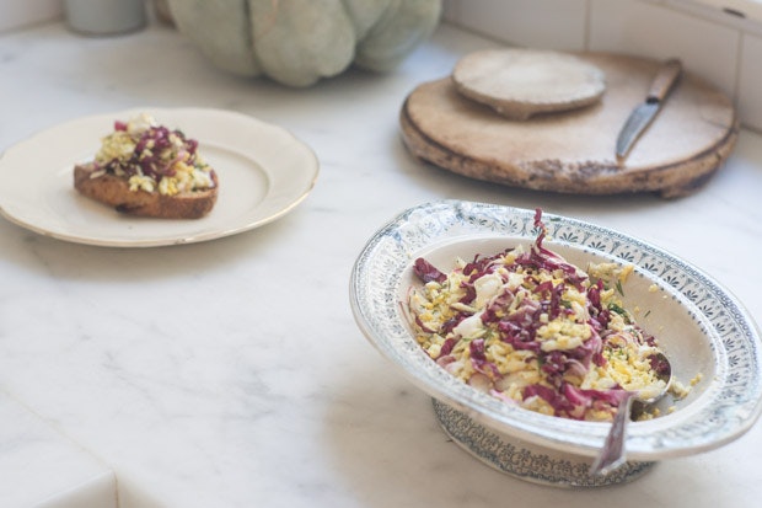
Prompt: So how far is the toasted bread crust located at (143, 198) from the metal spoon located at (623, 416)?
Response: around 55.2cm

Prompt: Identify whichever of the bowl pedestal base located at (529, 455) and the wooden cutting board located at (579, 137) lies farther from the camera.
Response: the wooden cutting board

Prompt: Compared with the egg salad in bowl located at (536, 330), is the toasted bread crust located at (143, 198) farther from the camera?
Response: yep

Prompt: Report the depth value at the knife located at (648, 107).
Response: around 168.8cm

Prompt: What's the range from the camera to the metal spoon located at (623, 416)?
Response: around 113.7cm

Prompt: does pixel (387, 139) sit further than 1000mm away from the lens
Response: yep

